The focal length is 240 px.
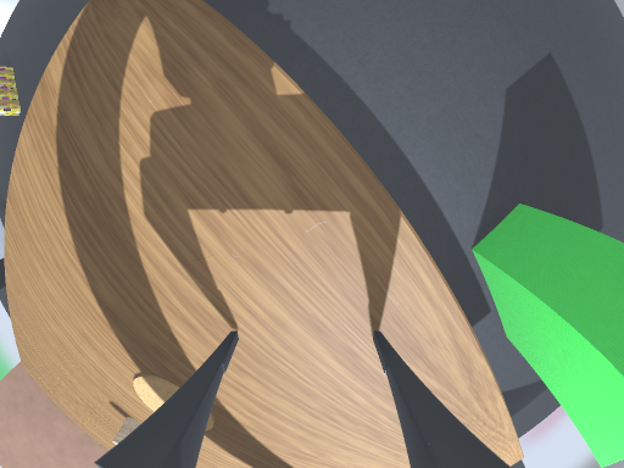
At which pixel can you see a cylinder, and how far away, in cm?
(126, 429), 20.5 cm

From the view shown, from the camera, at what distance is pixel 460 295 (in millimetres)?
951

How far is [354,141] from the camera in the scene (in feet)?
2.58

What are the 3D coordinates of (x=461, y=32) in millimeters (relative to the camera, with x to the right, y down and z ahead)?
(612, -826, 615)

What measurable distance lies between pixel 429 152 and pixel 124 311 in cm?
93.3

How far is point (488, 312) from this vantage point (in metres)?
0.98

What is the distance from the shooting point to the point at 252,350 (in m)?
0.16

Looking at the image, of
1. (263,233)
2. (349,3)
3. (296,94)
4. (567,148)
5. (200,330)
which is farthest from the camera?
(567,148)

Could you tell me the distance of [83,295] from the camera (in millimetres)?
155

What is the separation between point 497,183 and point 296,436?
42.70 inches

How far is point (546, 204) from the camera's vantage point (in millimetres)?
802

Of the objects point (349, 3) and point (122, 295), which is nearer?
point (122, 295)

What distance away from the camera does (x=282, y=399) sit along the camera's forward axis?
17.3cm

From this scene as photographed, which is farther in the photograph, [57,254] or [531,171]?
[531,171]

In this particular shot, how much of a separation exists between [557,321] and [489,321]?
0.69 metres

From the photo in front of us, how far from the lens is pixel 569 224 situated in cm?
50.8

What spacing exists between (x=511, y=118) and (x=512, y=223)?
0.45 m

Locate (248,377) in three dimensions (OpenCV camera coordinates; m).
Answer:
(-0.051, 0.114, 0.166)
